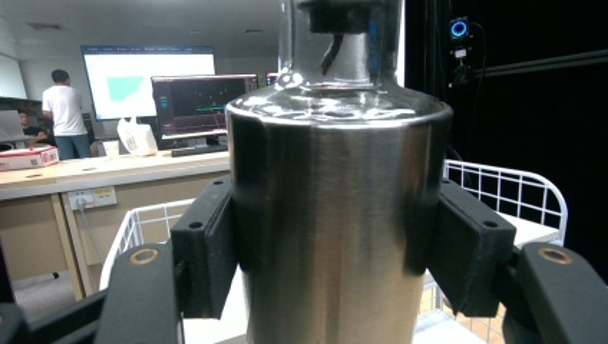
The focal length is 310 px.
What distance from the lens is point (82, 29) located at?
4.198 meters

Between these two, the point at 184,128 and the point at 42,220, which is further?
the point at 184,128

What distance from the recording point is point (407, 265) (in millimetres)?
73

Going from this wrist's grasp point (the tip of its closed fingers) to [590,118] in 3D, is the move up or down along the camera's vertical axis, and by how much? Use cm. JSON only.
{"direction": "up", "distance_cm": 18.3}

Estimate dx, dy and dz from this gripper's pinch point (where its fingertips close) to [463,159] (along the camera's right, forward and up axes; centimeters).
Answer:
(71.4, 128.9, 6.3)

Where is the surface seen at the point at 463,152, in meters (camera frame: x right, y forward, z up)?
(0.720, 1.396, 0.088)

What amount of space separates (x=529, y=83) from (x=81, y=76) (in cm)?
516.8

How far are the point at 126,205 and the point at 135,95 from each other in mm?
2658

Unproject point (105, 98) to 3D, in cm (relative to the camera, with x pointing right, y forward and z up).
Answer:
(-220.4, 342.9, 82.1)

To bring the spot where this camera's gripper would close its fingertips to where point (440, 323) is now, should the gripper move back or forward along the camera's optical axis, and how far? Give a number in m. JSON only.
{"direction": "forward", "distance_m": 0.342}

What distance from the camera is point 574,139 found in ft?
3.438

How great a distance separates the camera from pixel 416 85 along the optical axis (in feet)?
4.659

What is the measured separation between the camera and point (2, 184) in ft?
3.876

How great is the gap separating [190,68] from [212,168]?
2675 millimetres

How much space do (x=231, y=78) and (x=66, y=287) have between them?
5.013ft

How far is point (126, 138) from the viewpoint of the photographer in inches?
65.53

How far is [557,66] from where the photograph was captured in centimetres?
103.7

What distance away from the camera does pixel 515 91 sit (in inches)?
46.10

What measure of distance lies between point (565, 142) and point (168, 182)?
5.111 ft

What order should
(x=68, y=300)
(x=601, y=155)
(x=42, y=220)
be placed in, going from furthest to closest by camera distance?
1. (x=68, y=300)
2. (x=42, y=220)
3. (x=601, y=155)

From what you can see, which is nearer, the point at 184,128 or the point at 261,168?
the point at 261,168

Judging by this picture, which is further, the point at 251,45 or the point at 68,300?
the point at 251,45

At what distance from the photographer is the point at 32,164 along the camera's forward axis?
4.782 feet

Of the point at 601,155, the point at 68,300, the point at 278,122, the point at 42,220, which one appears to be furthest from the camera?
the point at 68,300

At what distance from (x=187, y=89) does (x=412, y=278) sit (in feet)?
5.869

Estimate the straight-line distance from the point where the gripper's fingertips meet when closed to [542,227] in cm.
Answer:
32.2

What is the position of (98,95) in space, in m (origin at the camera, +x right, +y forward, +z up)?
(-2.266, 3.402, 0.847)
